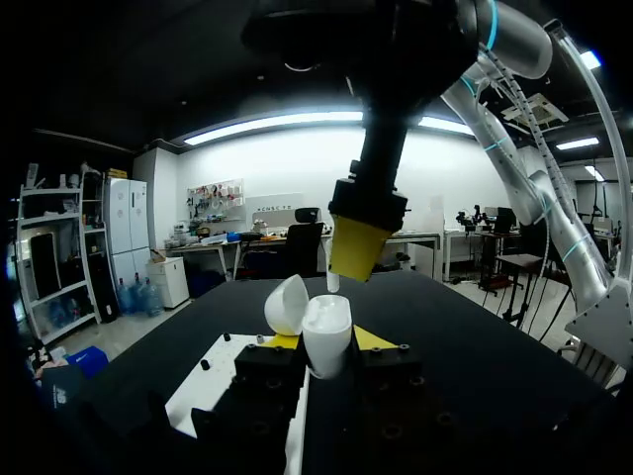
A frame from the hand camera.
From the lens, pixel (331,114) is about 2.4 m away.
The 3D distance between pixel (242,158) and pixel (325,177) comes to 1.4 m.
The camera sees pixel (314,184) at a depth of 3.0 m.
For pixel (325,177) versus pixel (475,379), closer to the camera is pixel (475,379).
Pixel (242,158) is at a depth of 3.0 m.
